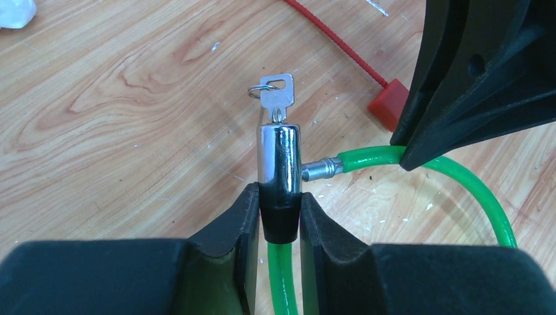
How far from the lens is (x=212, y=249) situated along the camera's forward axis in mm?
71

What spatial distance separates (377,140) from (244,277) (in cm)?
18.5

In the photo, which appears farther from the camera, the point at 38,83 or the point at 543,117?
the point at 38,83

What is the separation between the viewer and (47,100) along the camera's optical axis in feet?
0.616

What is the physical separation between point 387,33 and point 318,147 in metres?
0.131

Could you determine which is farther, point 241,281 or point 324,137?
point 324,137

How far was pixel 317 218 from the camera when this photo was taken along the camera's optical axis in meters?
0.102

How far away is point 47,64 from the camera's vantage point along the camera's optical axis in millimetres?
191

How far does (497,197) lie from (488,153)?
4.1cm

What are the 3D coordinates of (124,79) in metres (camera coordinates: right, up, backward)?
(-0.114, 0.058, -0.201)

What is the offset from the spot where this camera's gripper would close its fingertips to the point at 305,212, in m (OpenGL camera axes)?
(0.009, -0.002, 0.040)

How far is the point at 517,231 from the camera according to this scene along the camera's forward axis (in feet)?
0.827

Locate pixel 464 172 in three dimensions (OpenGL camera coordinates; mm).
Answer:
(126, -8, -195)

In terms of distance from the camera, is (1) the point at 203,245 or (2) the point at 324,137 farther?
(2) the point at 324,137

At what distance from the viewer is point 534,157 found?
27.2 cm

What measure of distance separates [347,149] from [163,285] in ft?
0.676

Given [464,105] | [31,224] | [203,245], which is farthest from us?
[31,224]

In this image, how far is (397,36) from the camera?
0.859ft

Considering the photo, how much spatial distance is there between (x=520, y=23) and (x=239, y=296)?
0.118 m

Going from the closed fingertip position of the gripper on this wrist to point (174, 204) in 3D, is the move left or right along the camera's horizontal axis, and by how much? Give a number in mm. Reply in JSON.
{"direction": "left", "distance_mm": 74}

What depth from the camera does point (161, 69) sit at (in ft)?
0.683

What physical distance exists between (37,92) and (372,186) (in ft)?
0.819

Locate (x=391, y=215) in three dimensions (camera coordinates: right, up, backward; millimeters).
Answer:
(88, -44, -228)

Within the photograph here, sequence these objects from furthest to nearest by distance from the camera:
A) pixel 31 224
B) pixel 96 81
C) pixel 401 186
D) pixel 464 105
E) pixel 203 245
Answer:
pixel 401 186 → pixel 96 81 → pixel 31 224 → pixel 464 105 → pixel 203 245

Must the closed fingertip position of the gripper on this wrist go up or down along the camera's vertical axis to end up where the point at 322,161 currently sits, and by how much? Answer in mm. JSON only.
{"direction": "up", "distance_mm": 18}

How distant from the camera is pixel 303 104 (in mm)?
228

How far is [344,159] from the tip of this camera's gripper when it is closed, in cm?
4.0
